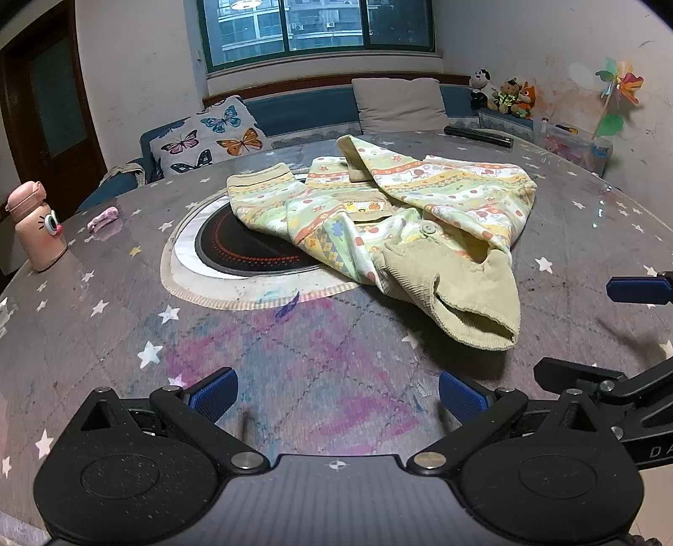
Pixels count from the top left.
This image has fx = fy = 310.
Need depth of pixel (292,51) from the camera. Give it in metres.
Around 2.012m.
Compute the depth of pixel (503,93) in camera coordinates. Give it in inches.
Roughly 62.2in from the viewpoint.
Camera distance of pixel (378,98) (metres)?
Looks like 1.610m.
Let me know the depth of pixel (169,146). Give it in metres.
It's 1.369m away.
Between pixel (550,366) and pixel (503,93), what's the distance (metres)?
Approximately 2.271m.
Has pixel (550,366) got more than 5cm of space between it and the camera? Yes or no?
Yes.
